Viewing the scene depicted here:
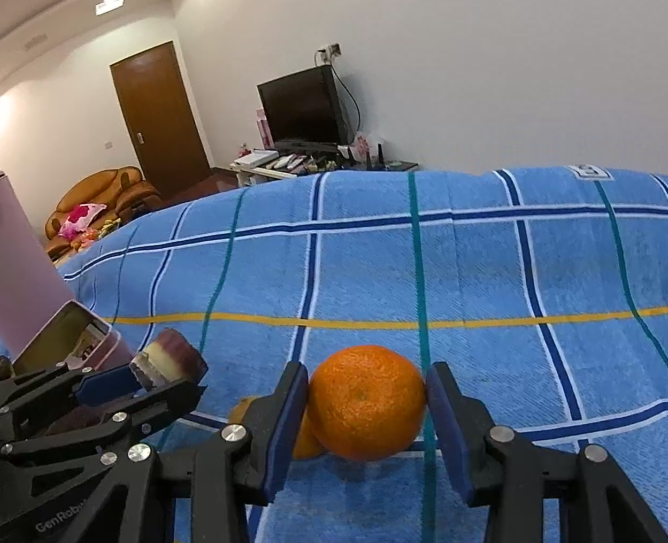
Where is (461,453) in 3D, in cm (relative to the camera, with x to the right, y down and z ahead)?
(3.0, 4.4, 6.7)

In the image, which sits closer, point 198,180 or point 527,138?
point 527,138

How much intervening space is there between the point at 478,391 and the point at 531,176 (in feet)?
0.540

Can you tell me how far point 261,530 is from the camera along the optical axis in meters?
0.112

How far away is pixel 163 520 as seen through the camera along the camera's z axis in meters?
0.053

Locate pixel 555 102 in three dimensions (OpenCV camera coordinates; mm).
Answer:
(708, -569, 790)

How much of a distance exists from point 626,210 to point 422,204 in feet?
0.530

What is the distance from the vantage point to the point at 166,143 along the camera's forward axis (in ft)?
11.843

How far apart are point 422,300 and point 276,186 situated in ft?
0.536

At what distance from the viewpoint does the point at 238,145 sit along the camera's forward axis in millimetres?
3083

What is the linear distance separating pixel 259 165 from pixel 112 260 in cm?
186.6

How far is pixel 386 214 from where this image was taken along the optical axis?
234mm

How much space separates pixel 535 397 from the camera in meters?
0.133

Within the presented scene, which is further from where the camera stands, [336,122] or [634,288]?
[336,122]

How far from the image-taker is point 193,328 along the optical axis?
23.4 cm

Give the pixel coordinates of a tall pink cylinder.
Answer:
(3, 260)

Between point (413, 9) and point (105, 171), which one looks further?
point (105, 171)

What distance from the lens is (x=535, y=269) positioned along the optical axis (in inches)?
7.43
